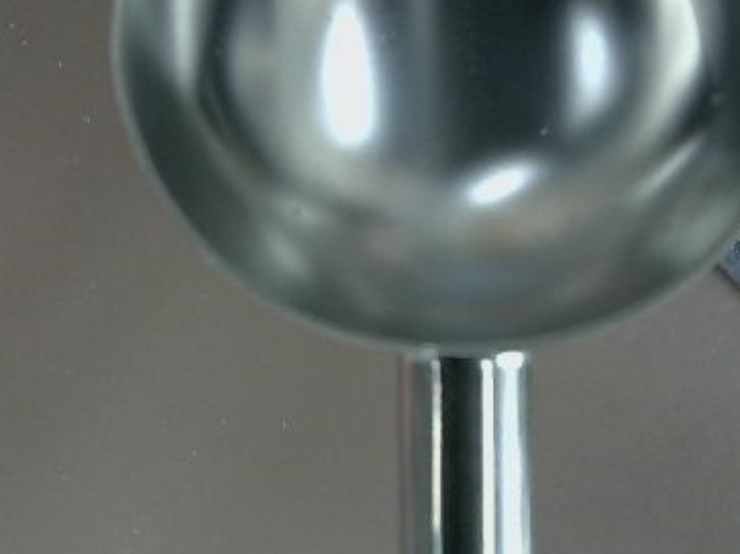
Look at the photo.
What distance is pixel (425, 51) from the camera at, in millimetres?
132mm
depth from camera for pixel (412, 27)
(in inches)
5.2in
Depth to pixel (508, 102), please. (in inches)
5.2in
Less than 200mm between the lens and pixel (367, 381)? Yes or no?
No
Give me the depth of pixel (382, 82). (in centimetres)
13.2cm
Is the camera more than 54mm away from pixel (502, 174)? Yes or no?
Yes
